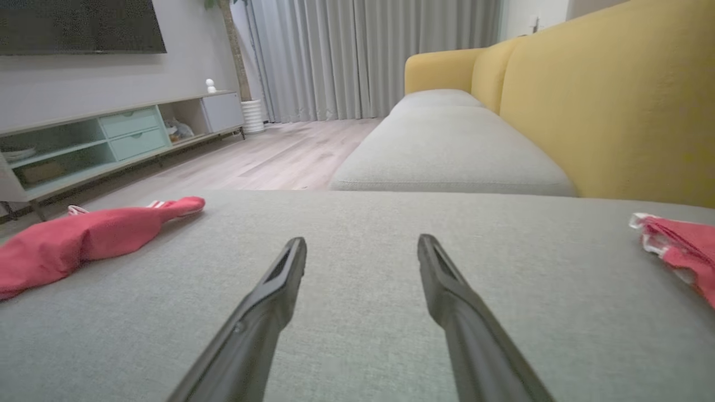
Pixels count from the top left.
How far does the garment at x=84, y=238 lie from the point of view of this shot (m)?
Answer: Approximately 0.31 meters.
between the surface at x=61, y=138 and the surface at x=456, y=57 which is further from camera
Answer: The surface at x=456, y=57.
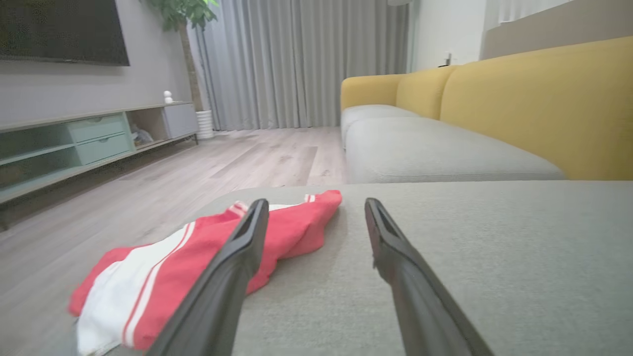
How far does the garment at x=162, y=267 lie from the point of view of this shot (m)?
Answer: Approximately 0.24 meters.
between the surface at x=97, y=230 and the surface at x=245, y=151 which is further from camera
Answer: The surface at x=245, y=151.
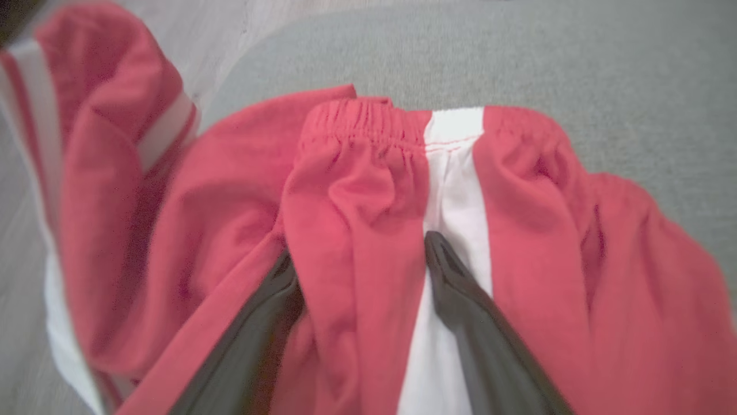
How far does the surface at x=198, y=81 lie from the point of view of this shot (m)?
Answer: Approximately 0.79 meters.
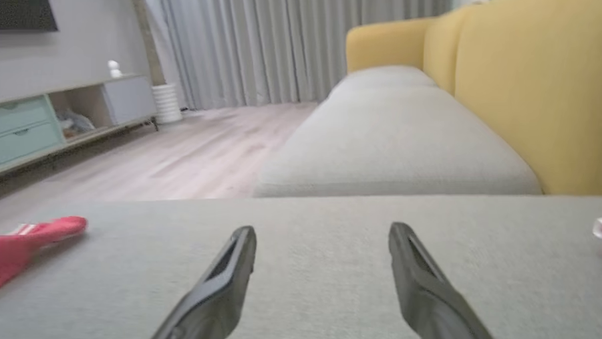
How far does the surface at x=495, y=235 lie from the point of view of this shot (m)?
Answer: Approximately 0.31 meters.
